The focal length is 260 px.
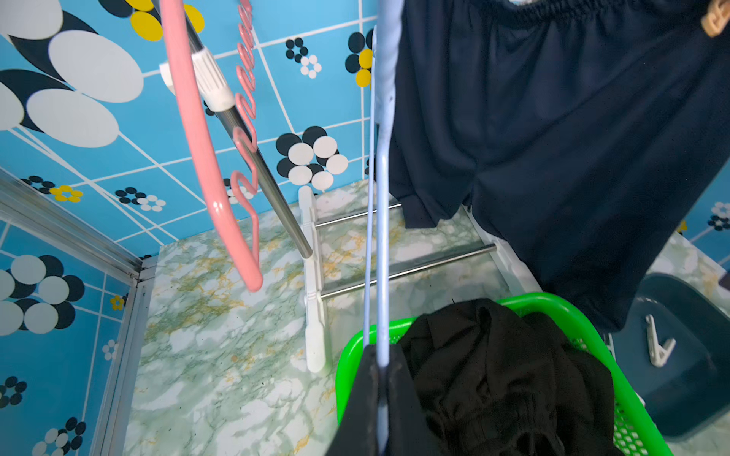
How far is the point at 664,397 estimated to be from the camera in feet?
1.283

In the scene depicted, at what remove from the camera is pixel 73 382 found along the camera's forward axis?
428 millimetres

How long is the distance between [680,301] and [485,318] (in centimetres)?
39.8

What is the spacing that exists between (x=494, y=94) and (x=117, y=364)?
789 mm

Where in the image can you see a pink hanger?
(206, 137)

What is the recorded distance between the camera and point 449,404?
0.310m

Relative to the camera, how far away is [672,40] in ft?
0.685

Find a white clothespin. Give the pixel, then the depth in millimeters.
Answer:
(653,347), 425 millimeters

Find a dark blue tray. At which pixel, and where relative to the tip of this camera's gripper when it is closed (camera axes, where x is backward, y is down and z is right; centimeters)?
(679, 356), offset (-32.6, 17.1, 49.9)

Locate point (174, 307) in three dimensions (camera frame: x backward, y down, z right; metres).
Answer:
(-0.526, 0.181, -0.418)

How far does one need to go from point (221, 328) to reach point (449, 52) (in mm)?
592

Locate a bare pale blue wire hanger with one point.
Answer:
[383,198]

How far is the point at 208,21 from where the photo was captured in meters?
0.376

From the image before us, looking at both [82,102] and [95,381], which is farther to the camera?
[95,381]

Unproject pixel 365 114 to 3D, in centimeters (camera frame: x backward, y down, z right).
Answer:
(-57.6, -21.1, -2.7)

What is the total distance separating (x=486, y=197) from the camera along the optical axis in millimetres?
451

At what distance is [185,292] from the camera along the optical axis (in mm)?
543

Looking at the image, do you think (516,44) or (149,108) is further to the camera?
(149,108)

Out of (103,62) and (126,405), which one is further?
(126,405)

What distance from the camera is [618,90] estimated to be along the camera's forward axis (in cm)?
24.4

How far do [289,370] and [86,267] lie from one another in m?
0.458
